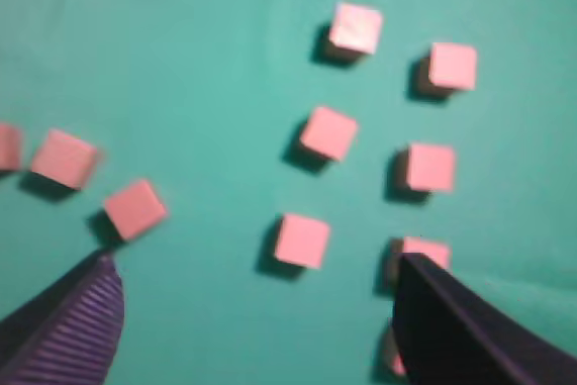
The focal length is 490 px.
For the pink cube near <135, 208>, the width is 3.2 cm.
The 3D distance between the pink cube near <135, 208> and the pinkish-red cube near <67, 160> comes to 5.5 cm.
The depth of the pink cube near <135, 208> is 32.4 cm.
